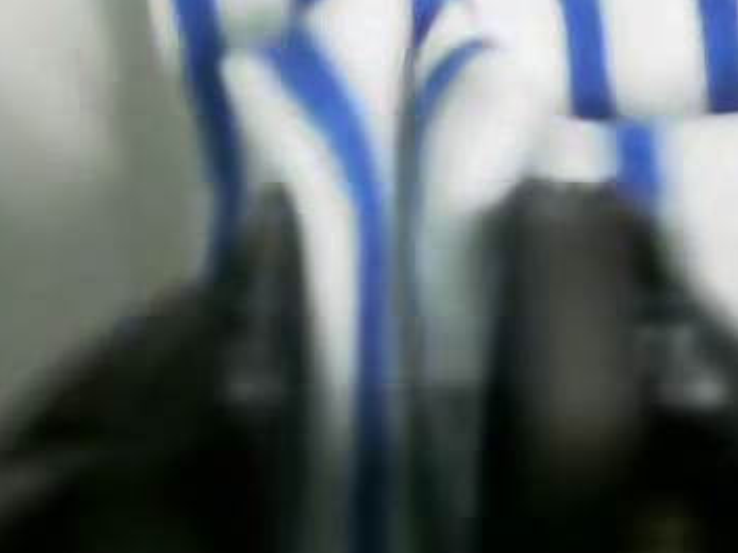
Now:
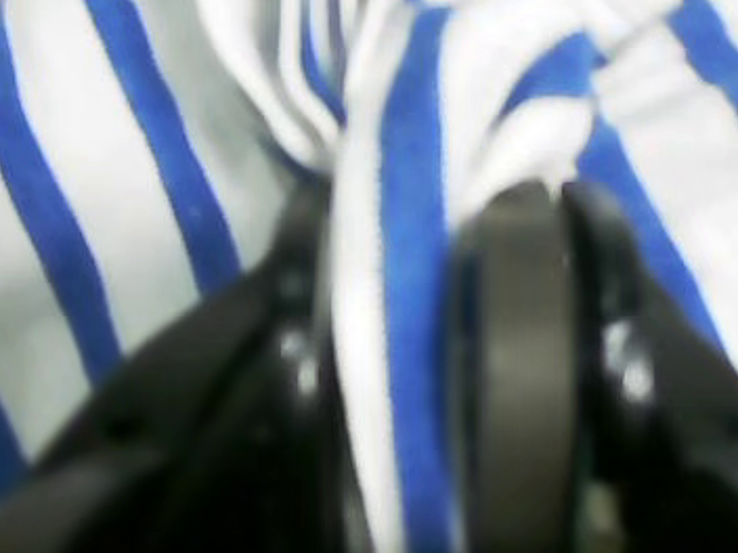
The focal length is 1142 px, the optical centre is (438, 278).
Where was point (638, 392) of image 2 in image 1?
on the gripper
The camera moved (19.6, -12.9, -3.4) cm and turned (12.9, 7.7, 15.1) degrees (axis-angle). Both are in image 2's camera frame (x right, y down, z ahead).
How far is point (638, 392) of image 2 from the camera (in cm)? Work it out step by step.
Same point in image 1: it moves with the camera, so can't triangulate
Depth ≈ 8.8 cm
